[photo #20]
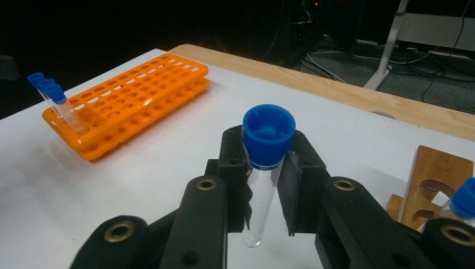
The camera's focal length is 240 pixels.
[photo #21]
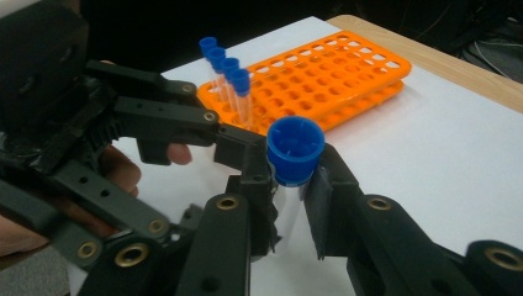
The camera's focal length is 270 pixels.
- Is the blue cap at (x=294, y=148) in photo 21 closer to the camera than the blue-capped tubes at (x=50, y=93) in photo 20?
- yes
